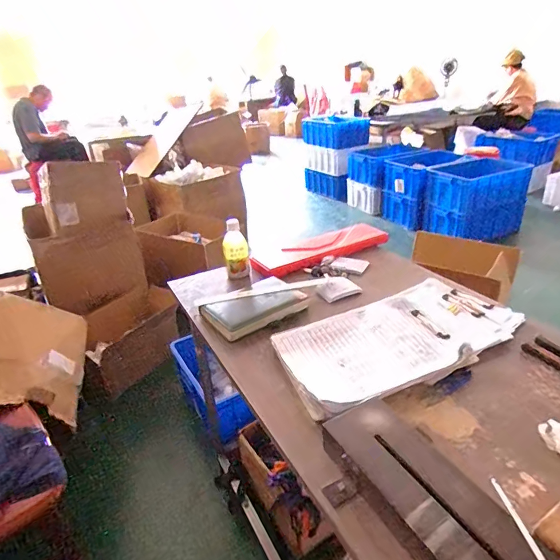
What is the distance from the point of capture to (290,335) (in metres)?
0.754

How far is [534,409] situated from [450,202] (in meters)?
2.110

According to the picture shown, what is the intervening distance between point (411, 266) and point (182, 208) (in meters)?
1.908

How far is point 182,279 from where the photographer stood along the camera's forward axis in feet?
3.427

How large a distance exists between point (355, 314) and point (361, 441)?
0.315 metres

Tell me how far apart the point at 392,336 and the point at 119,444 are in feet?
3.700

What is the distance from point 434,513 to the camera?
0.436 meters

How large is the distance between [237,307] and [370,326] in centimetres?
28.6

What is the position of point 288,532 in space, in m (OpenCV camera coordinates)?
(0.020, 0.622, 0.992)

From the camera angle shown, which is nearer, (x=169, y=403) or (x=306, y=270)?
(x=306, y=270)

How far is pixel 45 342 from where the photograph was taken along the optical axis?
1.320 meters

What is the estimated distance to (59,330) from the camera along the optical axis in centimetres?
132.1

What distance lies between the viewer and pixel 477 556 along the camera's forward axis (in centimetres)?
40.1

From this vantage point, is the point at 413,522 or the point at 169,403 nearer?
the point at 413,522

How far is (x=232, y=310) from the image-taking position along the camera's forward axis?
86.5 centimetres

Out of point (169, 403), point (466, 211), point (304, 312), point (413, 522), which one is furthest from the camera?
point (466, 211)

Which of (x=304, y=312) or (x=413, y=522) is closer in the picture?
(x=413, y=522)

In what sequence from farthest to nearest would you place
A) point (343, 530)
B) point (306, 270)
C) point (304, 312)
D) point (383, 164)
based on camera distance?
point (383, 164) > point (306, 270) > point (304, 312) > point (343, 530)

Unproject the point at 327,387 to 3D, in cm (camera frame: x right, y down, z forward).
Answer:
(7.5, 16.9, 63.2)

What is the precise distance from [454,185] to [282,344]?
6.969ft

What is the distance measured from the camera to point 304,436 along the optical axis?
59.7 centimetres

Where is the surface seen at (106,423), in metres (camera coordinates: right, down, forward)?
(-0.617, 0.509, 1.426)

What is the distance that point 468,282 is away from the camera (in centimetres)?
119.9
